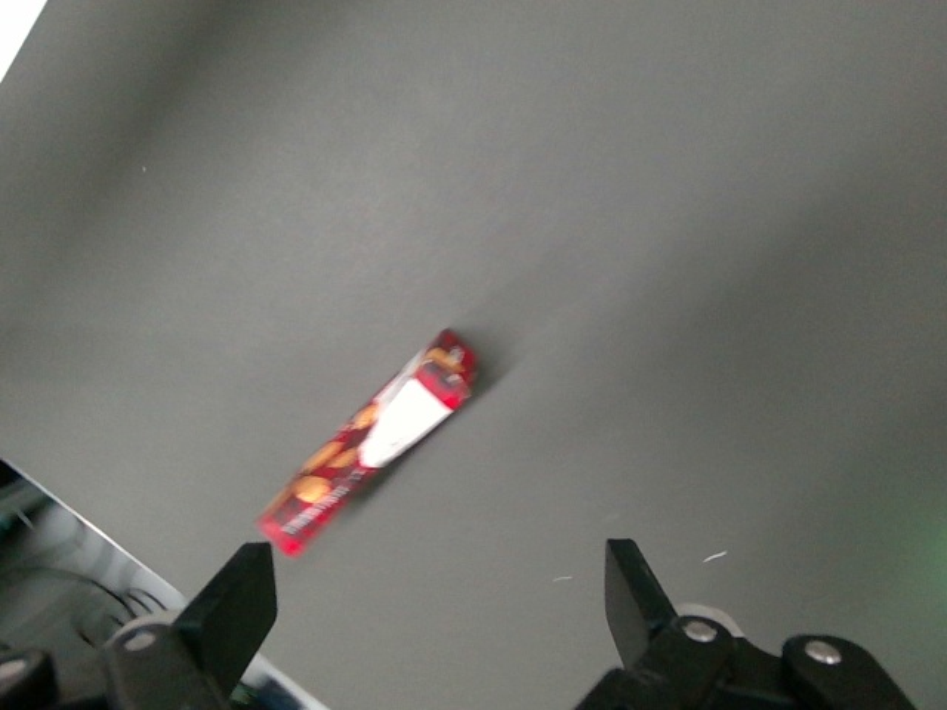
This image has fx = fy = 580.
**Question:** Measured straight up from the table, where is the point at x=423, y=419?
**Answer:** 8.7 cm

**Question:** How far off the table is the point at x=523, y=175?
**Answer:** 0.0 cm

